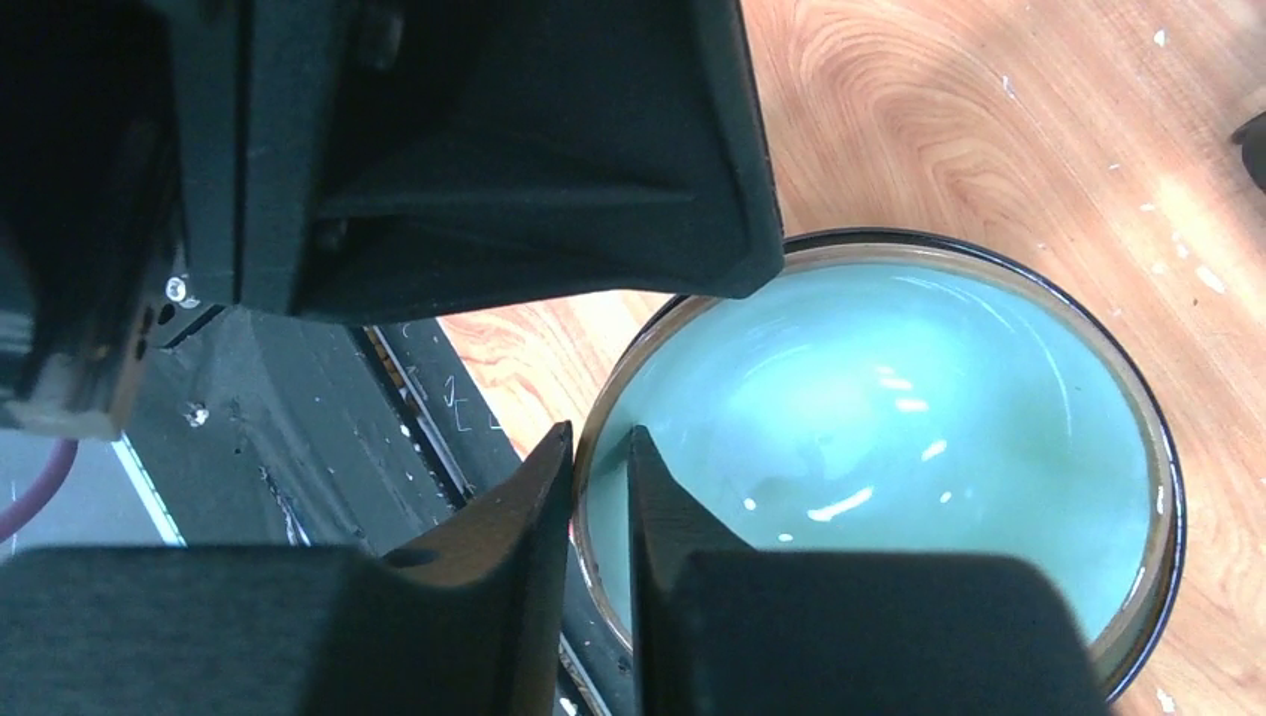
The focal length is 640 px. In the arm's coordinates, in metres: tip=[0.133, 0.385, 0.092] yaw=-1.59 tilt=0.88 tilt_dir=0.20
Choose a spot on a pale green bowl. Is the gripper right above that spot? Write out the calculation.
Pale green bowl: at (899, 406)
Going straight down, the gripper lands at: (601, 438)
Gap right in the image ≈ 0.068 m
Gap up in the image ≈ 0.007 m
Image right, in the arm's axes = (cos(yaw), sin(yaw)) = (cos(-1.59), sin(-1.59)) = (-0.019, -1.000)
Image up, in the arm's axes = (-sin(yaw), cos(yaw)) = (1.000, -0.019)
Move = gap right · image right + gap up · image up = 0.068 · (-0.019, -1.000) + 0.007 · (1.000, -0.019) = (0.006, -0.068) m
New position = tip + move = (0.133, 0.385) + (0.006, -0.068) = (0.139, 0.317) m
Distance to move = √(0.006² + (-0.068)²) = 0.068 m
Lined up (within 0.02 m)? 0.068 ≥ 0.02, so no
